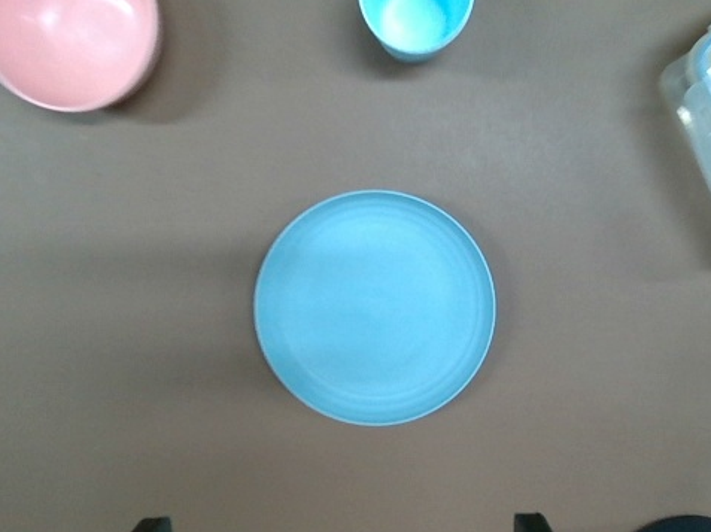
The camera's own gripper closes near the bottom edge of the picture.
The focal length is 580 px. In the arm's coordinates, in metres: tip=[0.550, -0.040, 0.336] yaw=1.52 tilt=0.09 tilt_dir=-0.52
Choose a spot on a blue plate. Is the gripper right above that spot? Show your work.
Blue plate: pixel (374, 298)
Spot straight below the gripper: (383, 304)
Offset right in the image ≈ -0.007 m
Offset up in the image ≈ 0.005 m
Image right, in the arm's axes = (cos(yaw), sin(yaw)) = (cos(1.52), sin(1.52)) = (0.051, 0.999)
Image up, in the arm's axes = (-sin(yaw), cos(yaw)) = (-0.999, 0.051)
Move = offset right * image right + offset up * image up = -0.007 * (0.051, 0.999) + 0.005 * (-0.999, 0.051) = (-0.005, -0.007) m
Goal = tip + move = (0.550, -0.040) + (-0.005, -0.007) = (0.545, -0.047) m
Distance to move = sqrt((-0.005)^2 + (-0.007)^2) = 0.009 m
Lined up (within 0.02 m)? 0.009 < 0.02, so yes
